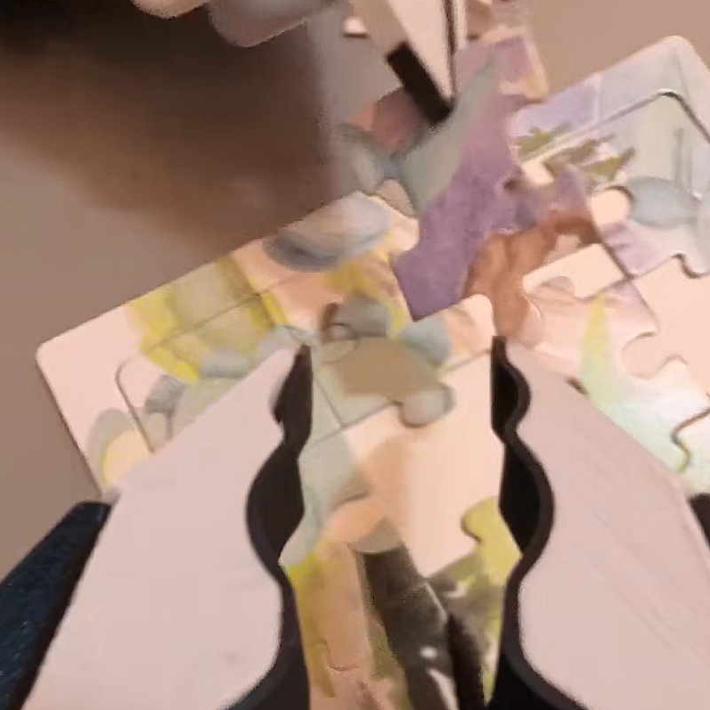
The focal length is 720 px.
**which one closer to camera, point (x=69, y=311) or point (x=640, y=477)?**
point (x=640, y=477)

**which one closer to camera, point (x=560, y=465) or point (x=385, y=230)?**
point (x=560, y=465)

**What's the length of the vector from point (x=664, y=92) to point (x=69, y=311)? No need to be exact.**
19 centimetres

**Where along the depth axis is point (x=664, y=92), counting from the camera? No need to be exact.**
22 centimetres

